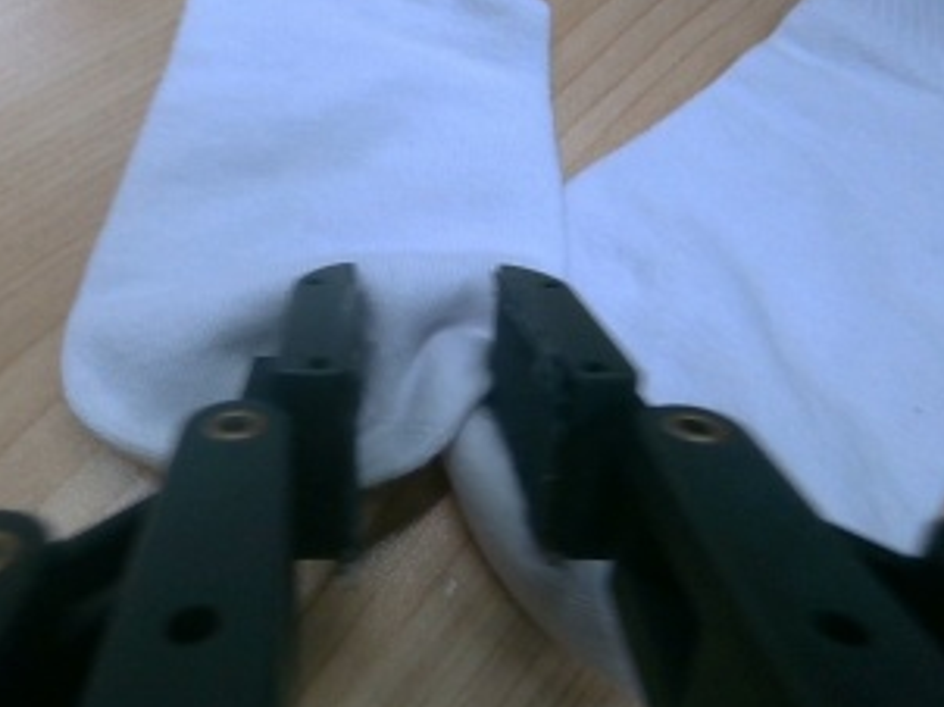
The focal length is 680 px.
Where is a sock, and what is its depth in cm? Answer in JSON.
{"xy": [345, 145], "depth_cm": 12.7}
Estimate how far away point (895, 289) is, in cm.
12.3
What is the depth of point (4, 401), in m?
0.113
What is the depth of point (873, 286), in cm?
12.3
